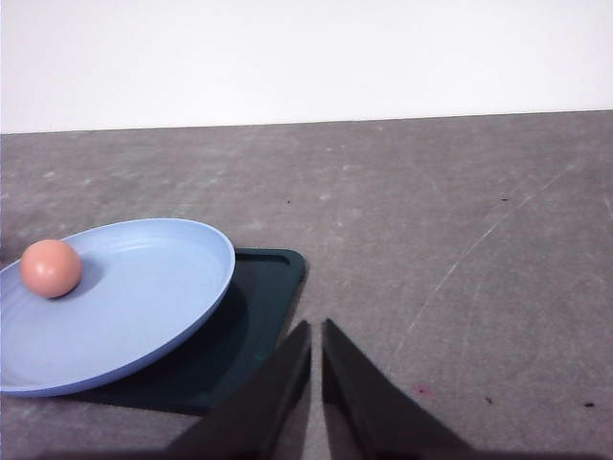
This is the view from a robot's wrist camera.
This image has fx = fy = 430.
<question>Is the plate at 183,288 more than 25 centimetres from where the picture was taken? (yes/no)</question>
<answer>yes</answer>
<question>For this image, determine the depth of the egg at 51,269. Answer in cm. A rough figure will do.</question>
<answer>33 centimetres.</answer>
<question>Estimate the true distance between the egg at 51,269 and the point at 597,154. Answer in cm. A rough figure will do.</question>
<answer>Best guess: 58 centimetres.</answer>
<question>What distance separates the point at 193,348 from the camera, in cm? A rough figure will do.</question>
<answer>29 centimetres, roughly.</answer>
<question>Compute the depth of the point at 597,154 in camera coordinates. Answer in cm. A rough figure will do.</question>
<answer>Somewhere near 51 centimetres.</answer>
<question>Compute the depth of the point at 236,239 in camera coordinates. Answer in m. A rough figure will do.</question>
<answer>0.42 metres.</answer>
